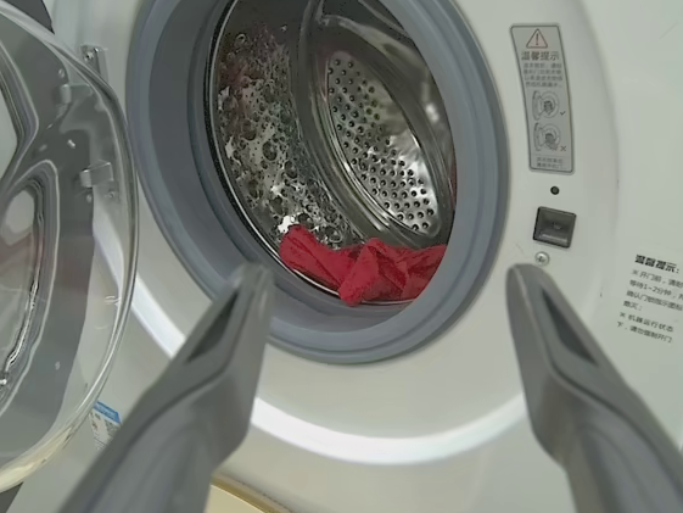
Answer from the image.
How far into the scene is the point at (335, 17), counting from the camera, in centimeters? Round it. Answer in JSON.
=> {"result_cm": 70}
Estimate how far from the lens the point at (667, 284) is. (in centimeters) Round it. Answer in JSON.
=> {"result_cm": 28}
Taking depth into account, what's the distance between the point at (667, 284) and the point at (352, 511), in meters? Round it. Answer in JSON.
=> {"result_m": 0.31}
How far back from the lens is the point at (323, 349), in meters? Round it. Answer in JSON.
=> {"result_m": 0.45}
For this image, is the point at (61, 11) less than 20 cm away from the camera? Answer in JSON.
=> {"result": false}
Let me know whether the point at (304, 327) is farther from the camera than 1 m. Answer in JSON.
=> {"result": false}
